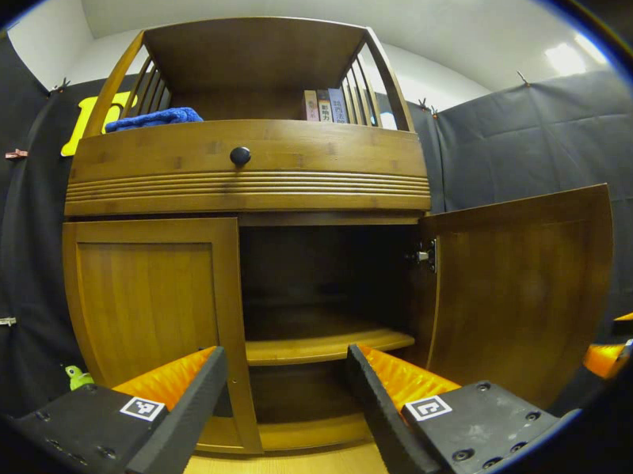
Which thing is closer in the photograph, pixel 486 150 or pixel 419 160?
pixel 419 160

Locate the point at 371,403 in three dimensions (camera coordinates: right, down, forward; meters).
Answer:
(0.027, 0.085, 0.089)

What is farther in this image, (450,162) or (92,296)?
(450,162)

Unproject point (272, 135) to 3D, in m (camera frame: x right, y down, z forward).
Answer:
(-0.057, -0.156, 0.315)

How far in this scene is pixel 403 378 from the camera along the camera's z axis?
0.099 meters

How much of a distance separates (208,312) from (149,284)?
0.091m

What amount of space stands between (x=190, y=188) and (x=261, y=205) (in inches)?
3.77

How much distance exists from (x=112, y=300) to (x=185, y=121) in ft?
1.117

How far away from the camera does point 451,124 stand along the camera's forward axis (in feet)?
3.622

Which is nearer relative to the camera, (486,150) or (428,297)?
(428,297)

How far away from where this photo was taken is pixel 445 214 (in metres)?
0.307

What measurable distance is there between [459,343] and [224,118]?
876mm

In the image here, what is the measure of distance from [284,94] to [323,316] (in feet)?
2.574

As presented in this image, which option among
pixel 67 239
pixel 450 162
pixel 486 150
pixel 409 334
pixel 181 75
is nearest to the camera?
pixel 67 239

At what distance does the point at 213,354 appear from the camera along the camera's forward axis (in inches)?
5.01

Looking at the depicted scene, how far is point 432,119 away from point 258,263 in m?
1.291

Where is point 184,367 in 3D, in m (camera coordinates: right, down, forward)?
(-0.068, 0.082, 0.107)

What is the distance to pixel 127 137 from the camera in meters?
0.267

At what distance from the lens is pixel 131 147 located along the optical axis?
0.268 m

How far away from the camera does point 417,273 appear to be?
368 mm

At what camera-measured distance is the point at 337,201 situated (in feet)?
1.068

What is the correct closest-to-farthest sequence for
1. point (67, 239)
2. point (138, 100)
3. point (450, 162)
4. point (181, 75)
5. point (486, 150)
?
point (67, 239)
point (138, 100)
point (181, 75)
point (486, 150)
point (450, 162)

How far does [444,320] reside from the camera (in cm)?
29.9
